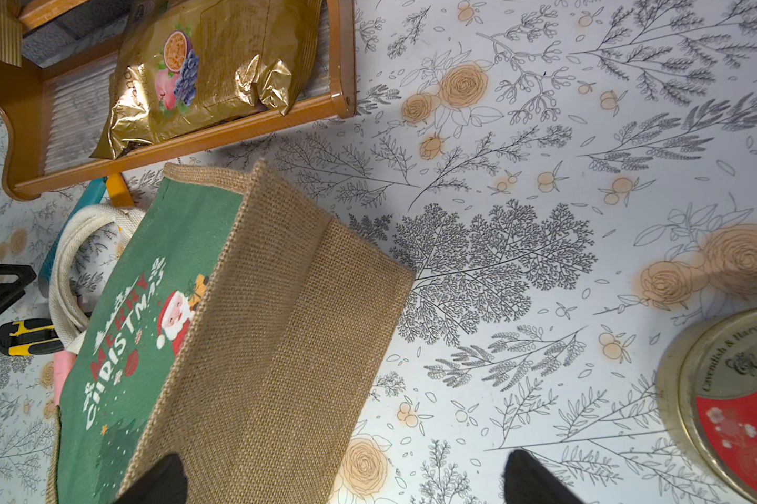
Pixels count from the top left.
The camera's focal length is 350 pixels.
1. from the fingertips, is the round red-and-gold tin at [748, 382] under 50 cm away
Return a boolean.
True
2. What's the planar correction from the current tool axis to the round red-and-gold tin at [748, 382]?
Right: 21.1 cm / down: 4.3 cm
